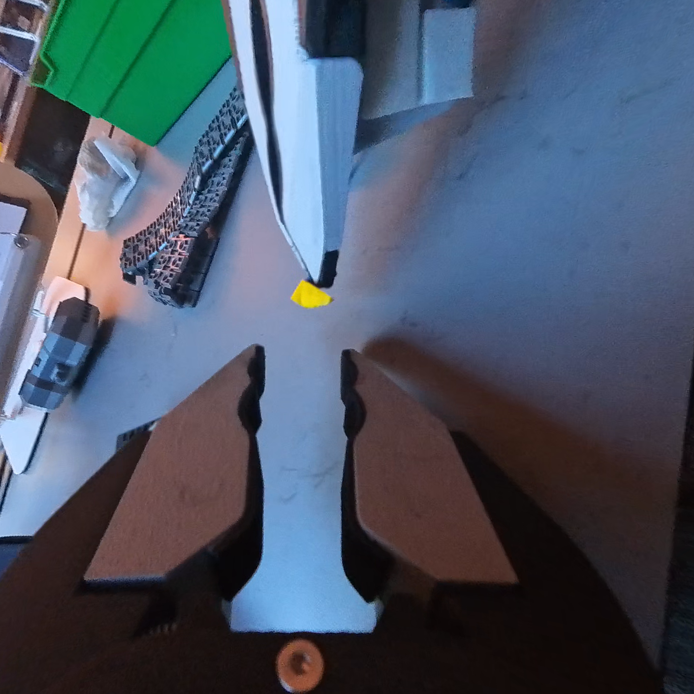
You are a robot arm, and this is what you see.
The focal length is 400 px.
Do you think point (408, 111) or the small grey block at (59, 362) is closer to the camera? Point (408, 111).
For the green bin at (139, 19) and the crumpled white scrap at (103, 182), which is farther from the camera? The crumpled white scrap.
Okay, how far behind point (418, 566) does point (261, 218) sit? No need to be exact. ~17cm.
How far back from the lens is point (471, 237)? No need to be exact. ~14cm.
